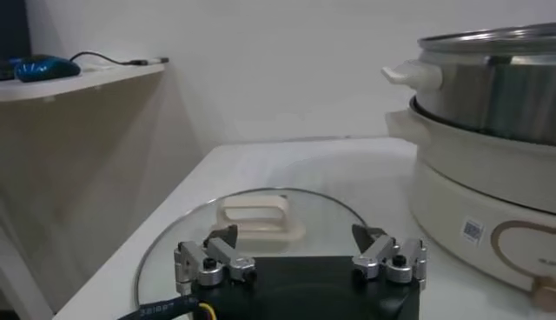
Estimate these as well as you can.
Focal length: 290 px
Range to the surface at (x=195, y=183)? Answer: approx. 53.8 cm
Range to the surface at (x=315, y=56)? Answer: approx. 62.4 cm
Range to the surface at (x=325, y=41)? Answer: approx. 61.0 cm
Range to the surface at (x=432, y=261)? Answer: approx. 30.8 cm
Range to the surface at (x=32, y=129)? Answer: approx. 77.1 cm
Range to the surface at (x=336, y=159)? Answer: approx. 57.8 cm
